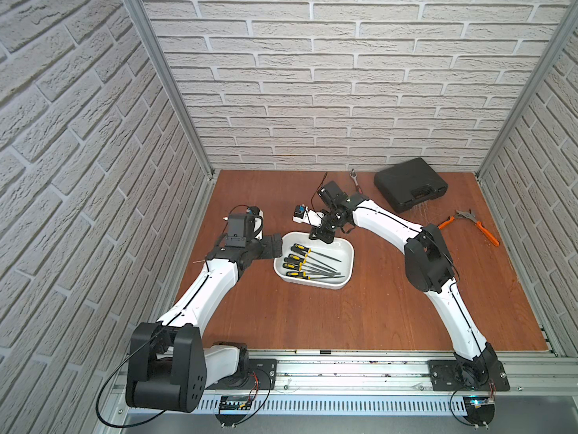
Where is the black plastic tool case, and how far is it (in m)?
(404, 186), 1.139 m
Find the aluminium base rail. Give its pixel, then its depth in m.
(354, 386), 0.752 m
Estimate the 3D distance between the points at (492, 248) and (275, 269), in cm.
75.0
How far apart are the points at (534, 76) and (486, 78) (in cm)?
14.1
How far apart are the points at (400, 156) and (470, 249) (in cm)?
45.7
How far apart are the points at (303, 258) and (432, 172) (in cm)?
62.5
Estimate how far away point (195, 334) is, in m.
0.42
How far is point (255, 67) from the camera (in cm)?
92.1
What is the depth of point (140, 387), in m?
0.41
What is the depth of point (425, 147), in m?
1.18
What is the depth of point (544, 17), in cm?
80.7
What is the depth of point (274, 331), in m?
0.82
